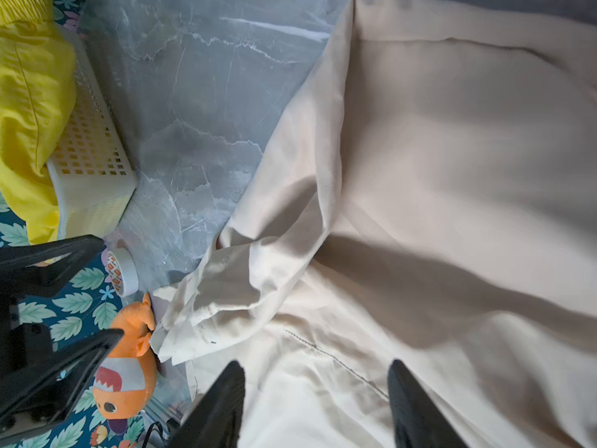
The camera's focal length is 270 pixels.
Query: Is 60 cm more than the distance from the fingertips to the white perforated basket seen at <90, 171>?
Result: Yes
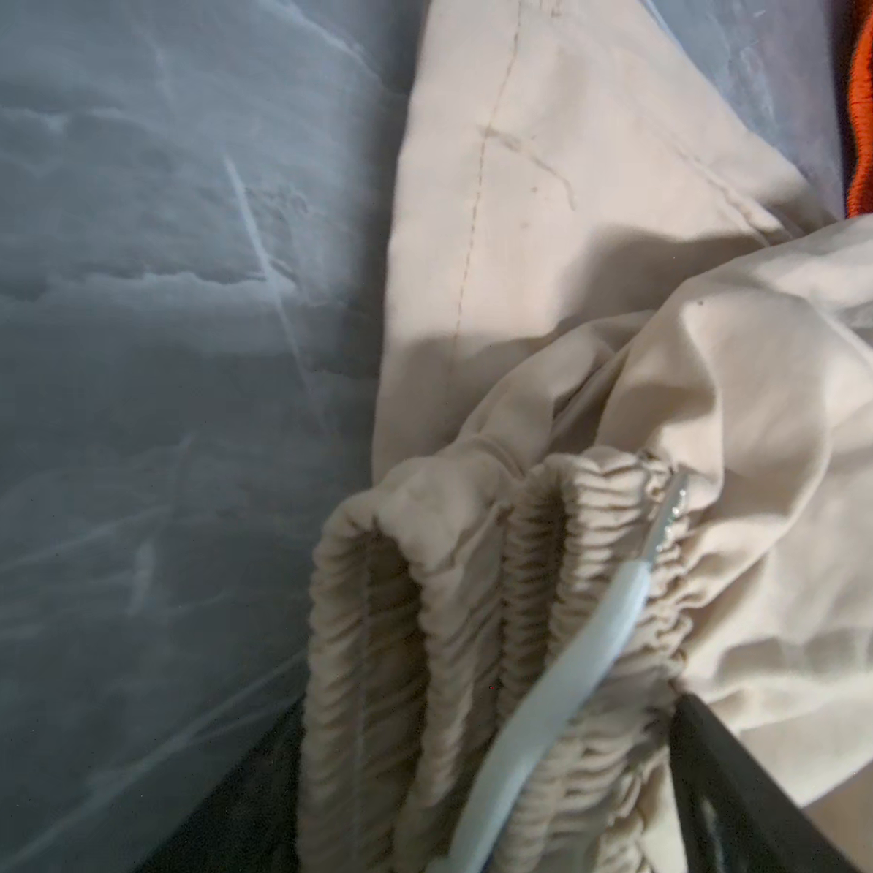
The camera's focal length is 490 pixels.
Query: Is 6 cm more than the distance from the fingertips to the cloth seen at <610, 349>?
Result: No
